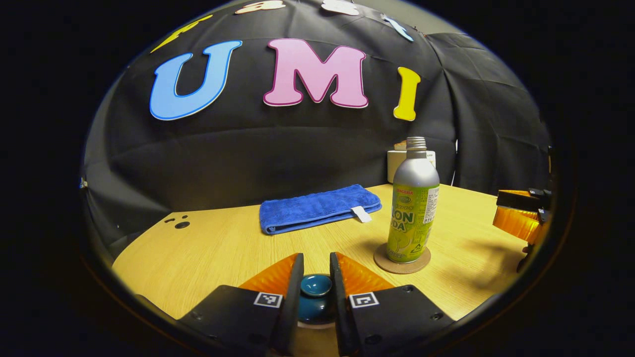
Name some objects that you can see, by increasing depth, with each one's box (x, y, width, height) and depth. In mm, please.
1. green aluminum bottle: [386, 137, 54, 126]; 147 mm
2. round brown coaster: [374, 243, 57, 31]; 204 mm
3. blue towel: [259, 184, 122, 51]; 373 mm
4. pink letter M: [263, 39, 106, 69]; 471 mm
5. yellow letter I: [393, 67, 28, 54]; 543 mm
6. white box: [387, 150, 49, 33]; 601 mm

